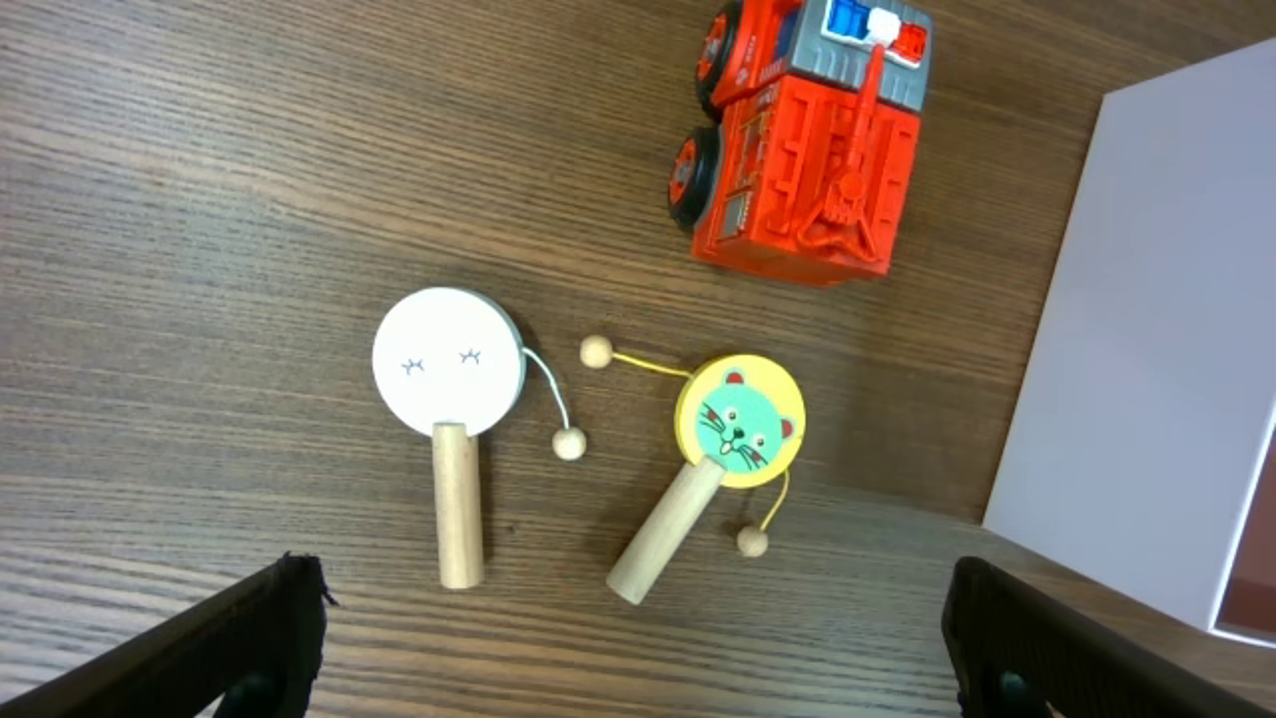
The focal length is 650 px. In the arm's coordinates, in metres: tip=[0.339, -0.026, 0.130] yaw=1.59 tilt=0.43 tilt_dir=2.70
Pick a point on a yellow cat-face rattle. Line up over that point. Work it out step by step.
Yellow cat-face rattle: pixel (742, 409)
Spot straight below the gripper: (560, 427)
Gap right in the picture ≈ 0.067 m
Gap up in the picture ≈ 0.006 m
Picture right, in the arm's axes = (cos(yaw), sin(yaw)) = (cos(1.59), sin(1.59)) = (-0.019, 1.000)
Picture up, in the arm's axes = (-sin(yaw), cos(yaw)) = (-1.000, -0.019)
Move = gap right * picture right + gap up * picture up = 0.067 * (-0.019, 1.000) + 0.006 * (-1.000, -0.019) = (-0.007, 0.067) m
Goal = tip + move = (0.339, -0.026) + (-0.007, 0.067) = (0.332, 0.041) m
Distance to move = sqrt((-0.007)^2 + 0.067^2) = 0.067 m
Lined up before the move (within 0.02 m)? 0.067 >= 0.02, so no
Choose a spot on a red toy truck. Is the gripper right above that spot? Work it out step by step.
Red toy truck: pixel (812, 68)
Spot straight below the gripper: (560, 427)
Gap right in the picture ≈ 0.063 m
Gap up in the picture ≈ 0.107 m
Picture right, in the arm's axes = (cos(yaw), sin(yaw)) = (cos(1.59), sin(1.59)) = (-0.019, 1.000)
Picture up, in the arm's axes = (-sin(yaw), cos(yaw)) = (-1.000, -0.019)
Move = gap right * picture right + gap up * picture up = 0.063 * (-0.019, 1.000) + 0.107 * (-1.000, -0.019) = (-0.108, 0.061) m
Goal = tip + move = (0.339, -0.026) + (-0.108, 0.061) = (0.231, 0.035) m
Distance to move = sqrt((-0.108)^2 + 0.061^2) = 0.124 m
Lined up (within 0.02 m)? 0.124 >= 0.02, so no
